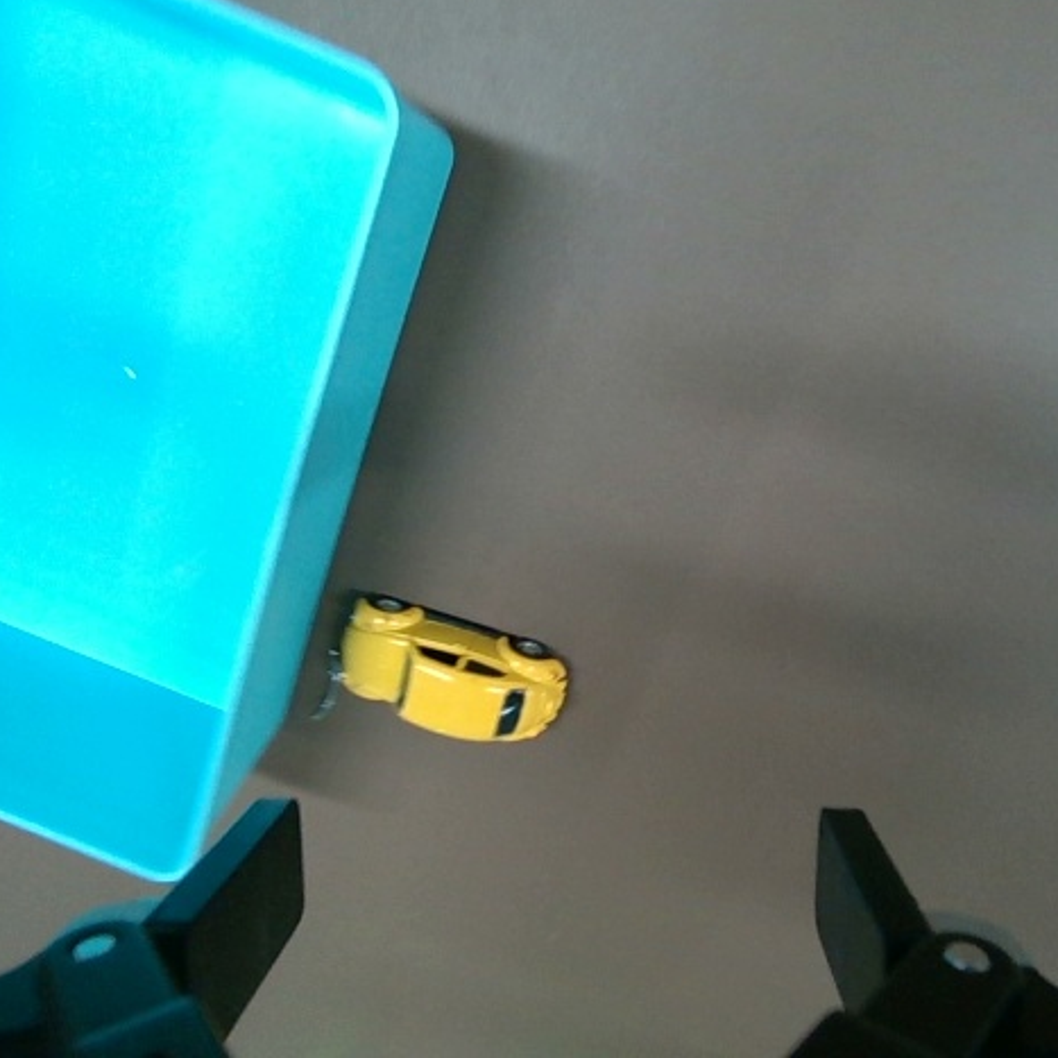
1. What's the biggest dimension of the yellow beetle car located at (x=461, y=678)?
From one end to the other, the yellow beetle car located at (x=461, y=678) is roughly 11 centimeters.
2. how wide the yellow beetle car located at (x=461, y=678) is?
Edge to edge, the yellow beetle car located at (x=461, y=678) spans 5 centimeters.
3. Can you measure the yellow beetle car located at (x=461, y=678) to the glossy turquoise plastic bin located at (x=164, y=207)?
The yellow beetle car located at (x=461, y=678) and the glossy turquoise plastic bin located at (x=164, y=207) are 24 centimeters apart.
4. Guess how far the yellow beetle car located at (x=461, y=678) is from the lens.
The yellow beetle car located at (x=461, y=678) appears at a camera distance of 39 centimeters.
